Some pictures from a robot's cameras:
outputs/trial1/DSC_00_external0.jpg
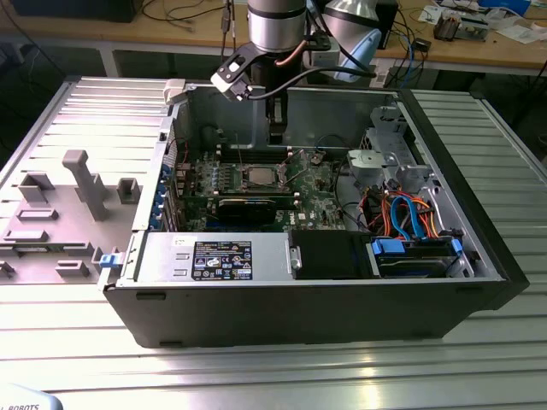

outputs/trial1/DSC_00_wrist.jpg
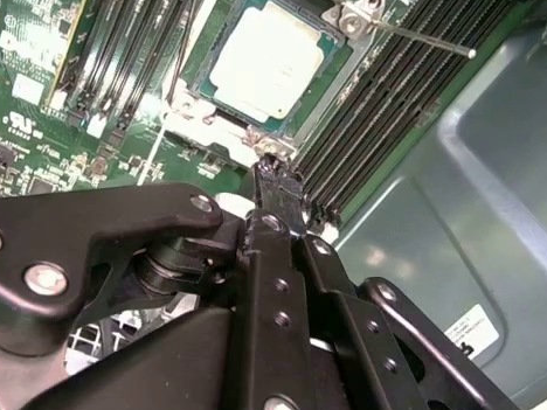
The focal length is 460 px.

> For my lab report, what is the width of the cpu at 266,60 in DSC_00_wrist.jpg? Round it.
I'd estimate 4 cm.
